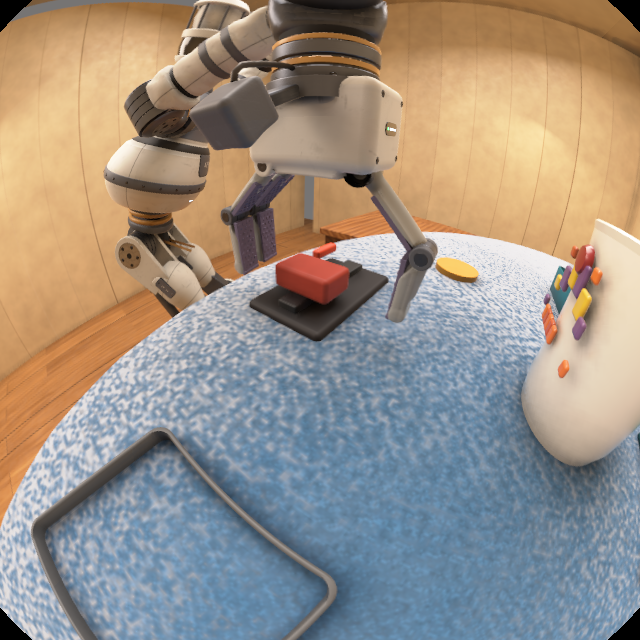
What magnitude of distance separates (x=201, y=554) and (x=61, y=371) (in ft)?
5.620

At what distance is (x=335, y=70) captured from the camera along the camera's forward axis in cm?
8.3

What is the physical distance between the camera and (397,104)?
104 millimetres

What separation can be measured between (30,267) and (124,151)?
1.437m

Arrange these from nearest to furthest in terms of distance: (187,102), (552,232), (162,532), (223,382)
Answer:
(162,532) → (223,382) → (187,102) → (552,232)

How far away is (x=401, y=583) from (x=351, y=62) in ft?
0.775

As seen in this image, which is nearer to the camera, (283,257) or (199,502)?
(199,502)

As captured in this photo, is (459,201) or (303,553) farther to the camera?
(459,201)

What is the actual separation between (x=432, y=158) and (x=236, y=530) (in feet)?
7.498

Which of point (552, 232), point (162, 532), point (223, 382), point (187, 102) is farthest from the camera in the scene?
point (552, 232)

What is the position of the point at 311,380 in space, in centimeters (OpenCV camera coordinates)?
(-0.5, 3.8, 16.0)

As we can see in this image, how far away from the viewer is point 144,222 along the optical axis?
54.0 cm

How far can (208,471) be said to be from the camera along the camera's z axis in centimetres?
10.6

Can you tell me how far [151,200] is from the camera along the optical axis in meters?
0.460

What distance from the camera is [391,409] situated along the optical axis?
14.3 cm

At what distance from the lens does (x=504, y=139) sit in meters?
1.221

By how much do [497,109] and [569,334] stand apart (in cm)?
217.6

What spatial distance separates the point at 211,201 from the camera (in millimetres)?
1870

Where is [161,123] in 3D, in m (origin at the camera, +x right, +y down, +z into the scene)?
(-0.273, -0.339, 0.296)

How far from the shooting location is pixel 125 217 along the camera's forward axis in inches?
52.66

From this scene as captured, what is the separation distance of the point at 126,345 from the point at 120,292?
607 mm

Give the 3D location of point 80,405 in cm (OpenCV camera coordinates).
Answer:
(-16.9, 6.0, 12.1)

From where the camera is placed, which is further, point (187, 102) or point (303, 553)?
point (187, 102)
